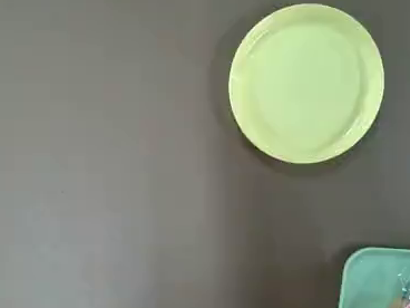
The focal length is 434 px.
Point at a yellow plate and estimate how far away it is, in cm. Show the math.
Location: (308, 83)
Edge pixels: (306, 3), (306, 163)
Apparent size = 163 − 3 = 160 px
True size ≈ 18.7 cm
Distance from the camera = focal length × true size / apparent size = 434 × 18.7 / 160 = 50.7 cm
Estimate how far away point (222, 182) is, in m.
0.550
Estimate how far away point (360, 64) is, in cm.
52.1
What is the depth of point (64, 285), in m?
0.570
